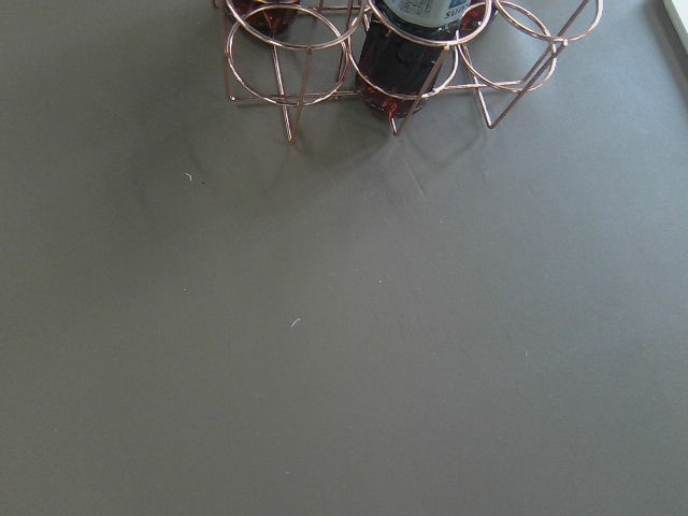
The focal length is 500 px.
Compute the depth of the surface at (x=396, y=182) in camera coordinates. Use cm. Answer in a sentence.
Seen from the camera, the surface at (x=396, y=182) lies at a depth of 41.4cm.
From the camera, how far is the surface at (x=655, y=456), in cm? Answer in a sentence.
Relative to the camera, the surface at (x=655, y=456) sits at a depth of 39.0cm.
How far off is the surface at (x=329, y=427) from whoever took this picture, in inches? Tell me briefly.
From the lens, the surface at (x=329, y=427) is about 13.8in away.
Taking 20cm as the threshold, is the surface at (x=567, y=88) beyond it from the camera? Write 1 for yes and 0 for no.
1
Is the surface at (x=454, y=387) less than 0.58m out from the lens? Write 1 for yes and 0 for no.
1
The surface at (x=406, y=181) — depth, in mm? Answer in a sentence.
Looking through the camera, the surface at (x=406, y=181) is about 416mm away.
